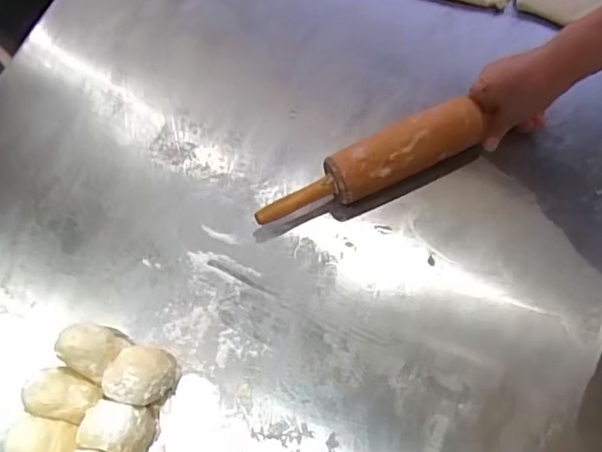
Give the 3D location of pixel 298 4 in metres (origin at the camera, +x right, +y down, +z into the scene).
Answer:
(-0.003, -0.281, 0.705)

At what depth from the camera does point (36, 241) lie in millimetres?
602

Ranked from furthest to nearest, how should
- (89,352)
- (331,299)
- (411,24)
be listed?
(411,24) > (331,299) > (89,352)

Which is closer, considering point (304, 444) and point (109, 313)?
point (304, 444)

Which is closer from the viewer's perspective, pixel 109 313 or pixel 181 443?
pixel 181 443

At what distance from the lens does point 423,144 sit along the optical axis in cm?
55.8

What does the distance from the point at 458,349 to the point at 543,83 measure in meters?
0.261

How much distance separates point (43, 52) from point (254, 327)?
452 mm

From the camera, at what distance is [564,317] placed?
52.8 centimetres

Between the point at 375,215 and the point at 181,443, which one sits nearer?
the point at 181,443

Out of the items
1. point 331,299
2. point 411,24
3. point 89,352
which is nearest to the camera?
point 89,352

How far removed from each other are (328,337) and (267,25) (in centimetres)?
40.1

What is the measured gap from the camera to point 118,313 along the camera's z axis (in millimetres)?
566

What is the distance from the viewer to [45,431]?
47.8cm

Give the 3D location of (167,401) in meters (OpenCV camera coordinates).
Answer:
(-0.127, 0.167, 0.524)

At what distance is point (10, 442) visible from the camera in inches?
18.63

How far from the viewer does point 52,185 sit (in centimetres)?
62.1

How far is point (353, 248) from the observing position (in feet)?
1.885

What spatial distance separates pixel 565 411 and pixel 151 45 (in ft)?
2.041

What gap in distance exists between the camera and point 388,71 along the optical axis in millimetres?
675

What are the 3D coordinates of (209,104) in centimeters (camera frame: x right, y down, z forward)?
(-10.7, -14.2, 64.9)

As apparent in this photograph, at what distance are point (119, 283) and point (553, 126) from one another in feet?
1.651

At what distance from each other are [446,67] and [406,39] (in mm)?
60
